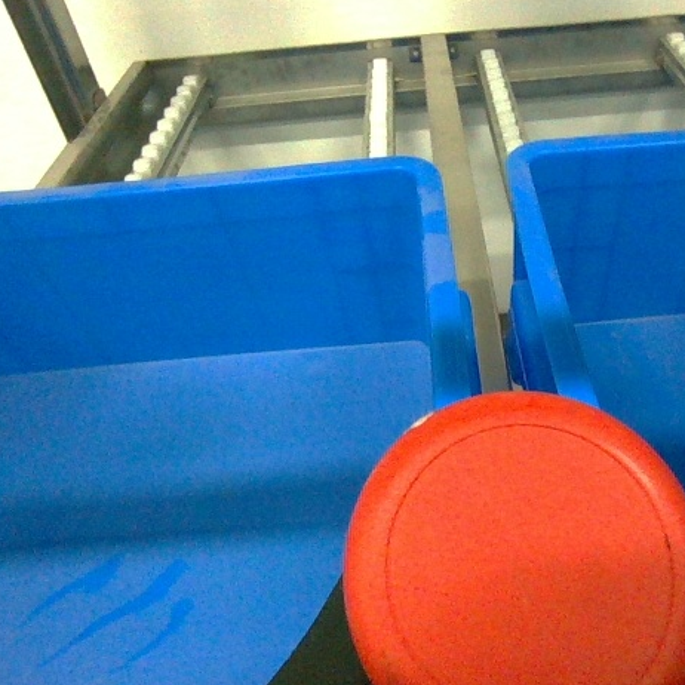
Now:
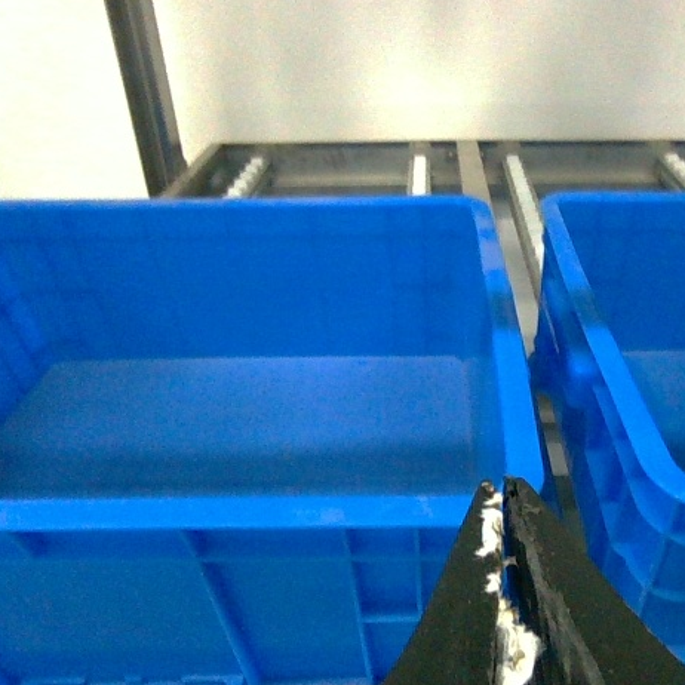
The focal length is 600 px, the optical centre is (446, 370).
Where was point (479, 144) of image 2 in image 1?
[448, 38]
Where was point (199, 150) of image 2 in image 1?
[120, 70]
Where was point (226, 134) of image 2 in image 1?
[151, 44]
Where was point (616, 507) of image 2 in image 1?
hidden
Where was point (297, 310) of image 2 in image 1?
[224, 306]
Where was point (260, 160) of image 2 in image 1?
[193, 79]
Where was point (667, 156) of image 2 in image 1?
[671, 36]
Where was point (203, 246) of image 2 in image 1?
[92, 244]
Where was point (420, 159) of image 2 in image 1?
[380, 62]
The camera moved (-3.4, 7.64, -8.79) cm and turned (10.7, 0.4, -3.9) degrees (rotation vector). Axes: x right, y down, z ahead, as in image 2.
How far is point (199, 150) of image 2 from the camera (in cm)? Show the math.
Match in image 1: (120, 70)
Lens distortion: small
Without the rotation = (120, 70) rotated by (-10.7, -0.4, 3.9) degrees = (155, 179)
Parallax in x = 155 - 199 = -44 px
Pixels from centre = 155 - 446 = -291 px
Depth = (focal length · move right - pixels from centre · move ahead) / parallax = (600 · (-3.4) - (-291) · (-8.79)) / (-44) = (-2040 - 2557.89) / (-44) = -4597.89 / (-44) = 104.5 cm
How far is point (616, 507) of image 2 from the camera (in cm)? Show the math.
Match in image 1: hidden, so can't triangulate
Depth ≈ 30.8 cm
